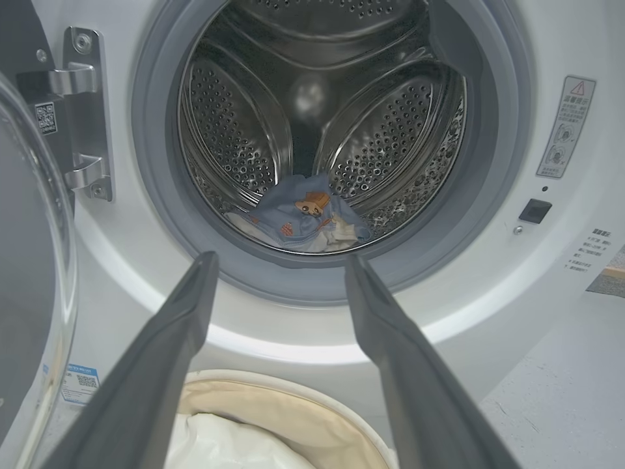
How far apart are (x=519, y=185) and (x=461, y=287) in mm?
126

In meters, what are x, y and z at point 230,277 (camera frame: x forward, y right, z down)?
(0.356, -0.093, 0.048)

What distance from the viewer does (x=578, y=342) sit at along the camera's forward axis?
0.956m

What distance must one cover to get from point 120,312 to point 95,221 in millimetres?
117

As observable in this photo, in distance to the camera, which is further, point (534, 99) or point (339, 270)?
point (339, 270)

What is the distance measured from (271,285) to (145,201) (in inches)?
6.47

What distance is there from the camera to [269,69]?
563 mm

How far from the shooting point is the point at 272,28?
52.6cm

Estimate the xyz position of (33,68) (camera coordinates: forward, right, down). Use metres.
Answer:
(0.184, -0.177, -0.106)

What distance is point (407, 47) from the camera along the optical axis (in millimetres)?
566

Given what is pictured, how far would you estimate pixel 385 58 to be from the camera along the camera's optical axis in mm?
572

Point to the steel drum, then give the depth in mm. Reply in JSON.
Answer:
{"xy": [382, 123], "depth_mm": 633}

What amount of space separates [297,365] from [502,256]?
0.268 m

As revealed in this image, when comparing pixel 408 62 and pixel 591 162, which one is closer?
pixel 591 162

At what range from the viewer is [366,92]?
1.975 ft

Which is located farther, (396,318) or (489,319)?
(489,319)

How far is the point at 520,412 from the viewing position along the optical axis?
0.717 m

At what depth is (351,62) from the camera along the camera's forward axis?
0.571 metres
